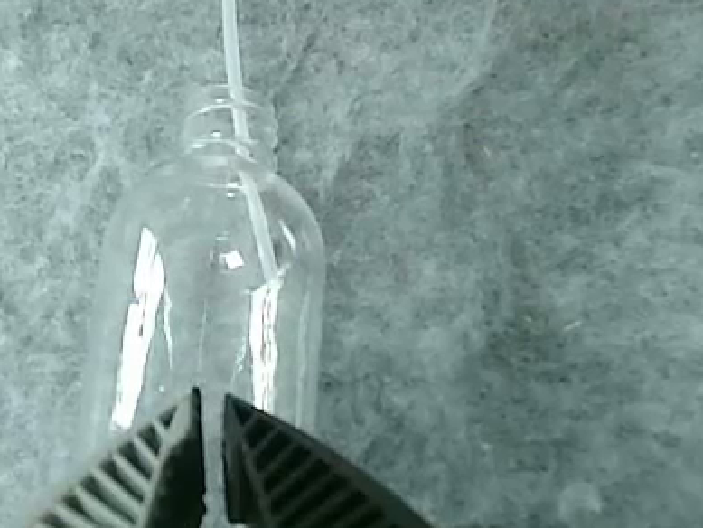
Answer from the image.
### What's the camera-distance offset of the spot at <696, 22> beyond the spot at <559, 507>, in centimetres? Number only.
3

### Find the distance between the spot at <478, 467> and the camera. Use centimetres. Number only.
18

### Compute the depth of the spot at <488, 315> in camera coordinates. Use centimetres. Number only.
19

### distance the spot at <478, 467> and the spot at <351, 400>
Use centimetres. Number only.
3

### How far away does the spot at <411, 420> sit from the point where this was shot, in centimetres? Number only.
19

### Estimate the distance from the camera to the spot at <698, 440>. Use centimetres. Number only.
18

